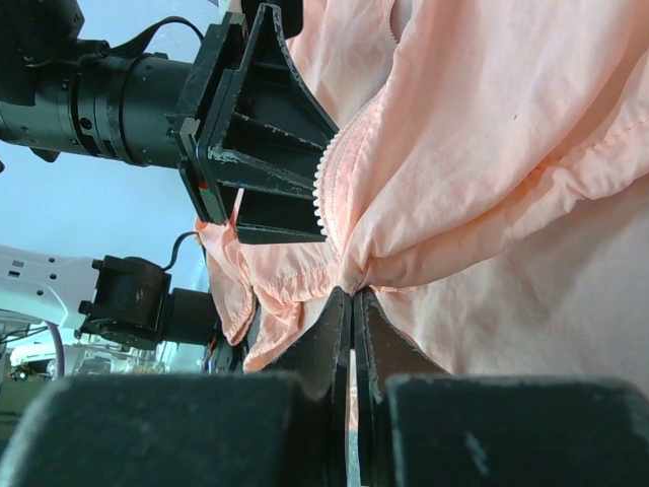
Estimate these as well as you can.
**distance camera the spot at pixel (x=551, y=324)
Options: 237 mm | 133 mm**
133 mm

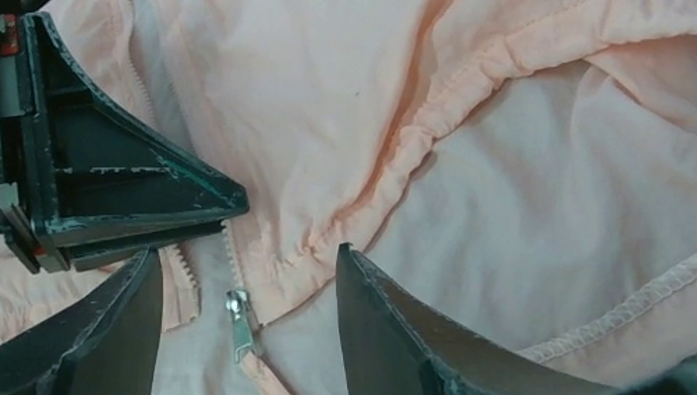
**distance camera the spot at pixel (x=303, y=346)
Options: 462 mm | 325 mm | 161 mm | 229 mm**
229 mm

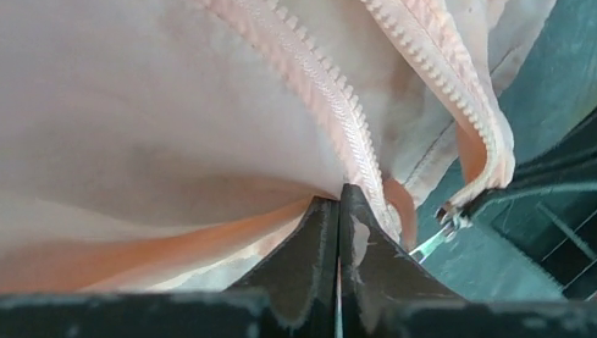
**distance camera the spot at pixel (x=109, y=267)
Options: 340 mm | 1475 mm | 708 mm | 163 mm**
163 mm

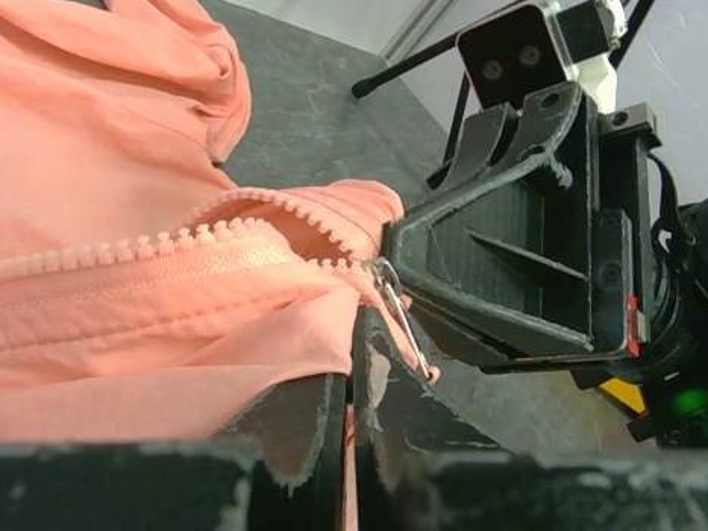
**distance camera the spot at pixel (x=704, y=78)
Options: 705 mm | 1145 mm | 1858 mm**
705 mm

